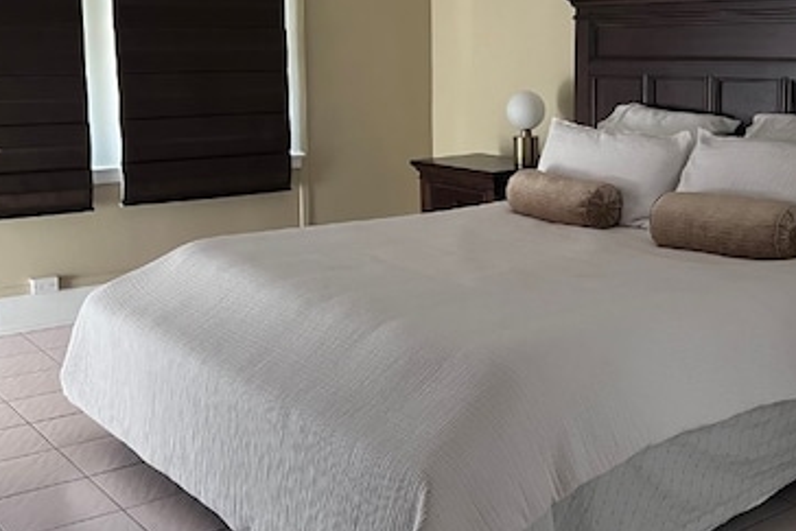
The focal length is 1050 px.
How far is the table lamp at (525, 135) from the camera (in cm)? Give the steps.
Edges: (522, 90), (533, 168)
True size ≈ 37.5 cm
Size in the image = √((533 − 522)² + (168 − 90)²) = 79 px
Distance from the camera = focal length × true size ÷ size in the image = 1050 × 37.5 ÷ 79 = 498.4 cm
